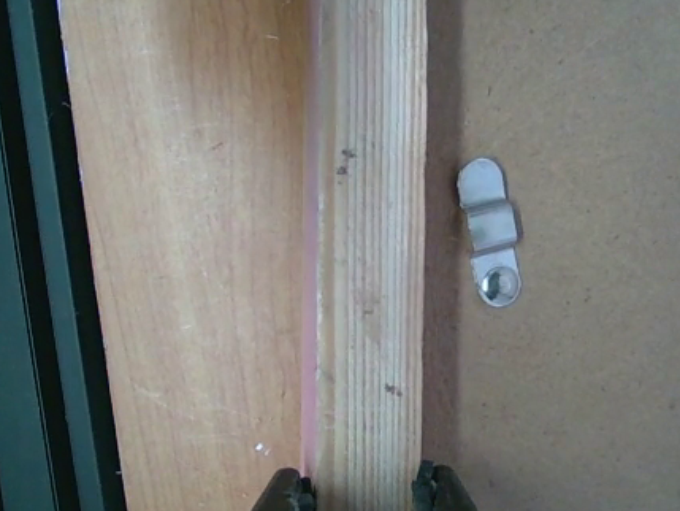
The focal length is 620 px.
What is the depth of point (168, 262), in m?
0.209
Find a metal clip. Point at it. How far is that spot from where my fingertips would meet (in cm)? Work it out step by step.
Where the fingertips would meet: at (359, 491), depth: about 9.6 cm
Metal clip: at (493, 226), depth: about 16.2 cm
Forward = object depth - fingertip depth = 16.2 - 9.6 = 6.6 cm
Right of the fingertips: about 3.6 cm
Down from the fingertips: about -4.6 cm
Distance = sqrt(forward^2 + right^2 + down^2) = sqrt(6.6^2 + 3.6^2 + (-4.6)^2) = 8.8 cm
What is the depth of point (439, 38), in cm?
16.1
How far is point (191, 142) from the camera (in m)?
0.206
